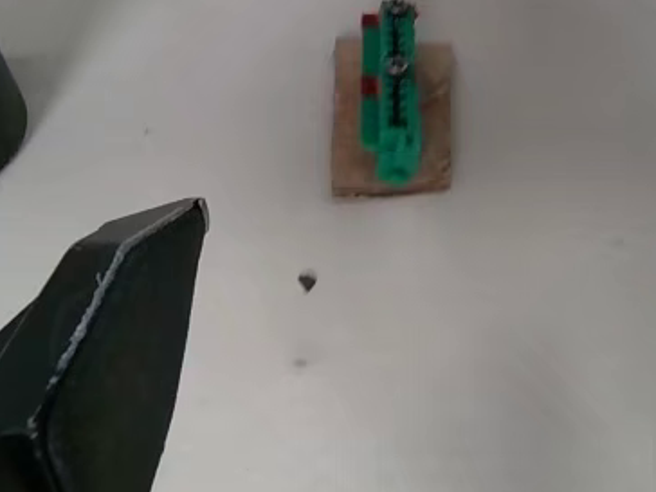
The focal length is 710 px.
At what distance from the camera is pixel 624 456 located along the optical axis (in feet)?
0.41

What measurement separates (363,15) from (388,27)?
12 mm

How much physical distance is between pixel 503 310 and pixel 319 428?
4.3 cm

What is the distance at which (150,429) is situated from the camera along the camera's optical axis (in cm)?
8.0

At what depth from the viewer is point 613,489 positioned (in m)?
0.12

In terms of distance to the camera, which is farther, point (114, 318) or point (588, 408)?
point (588, 408)

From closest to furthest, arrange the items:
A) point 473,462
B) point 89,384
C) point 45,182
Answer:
point 89,384 < point 473,462 < point 45,182

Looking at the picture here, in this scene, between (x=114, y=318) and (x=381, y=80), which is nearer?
(x=114, y=318)

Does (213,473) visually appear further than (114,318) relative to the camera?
Yes

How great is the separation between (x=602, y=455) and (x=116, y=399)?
9.2cm

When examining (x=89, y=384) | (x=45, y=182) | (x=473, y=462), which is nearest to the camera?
(x=89, y=384)

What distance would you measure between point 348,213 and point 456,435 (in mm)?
53

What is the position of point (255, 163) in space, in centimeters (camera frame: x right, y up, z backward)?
(-1.7, 2.0, -16.7)

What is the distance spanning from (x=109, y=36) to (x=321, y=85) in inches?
2.35

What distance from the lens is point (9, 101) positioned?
166mm

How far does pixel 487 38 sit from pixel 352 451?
0.12 meters

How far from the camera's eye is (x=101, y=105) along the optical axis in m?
0.18

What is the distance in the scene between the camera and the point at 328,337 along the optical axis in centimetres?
14.2

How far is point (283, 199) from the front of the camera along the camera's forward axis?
0.528 feet

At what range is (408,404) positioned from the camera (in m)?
0.13

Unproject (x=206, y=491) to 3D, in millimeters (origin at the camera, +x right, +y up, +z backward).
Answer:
(-20, -41, -127)

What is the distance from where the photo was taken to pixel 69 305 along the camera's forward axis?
70 mm

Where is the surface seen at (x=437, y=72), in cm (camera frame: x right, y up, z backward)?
(2.8, 4.4, -17.7)
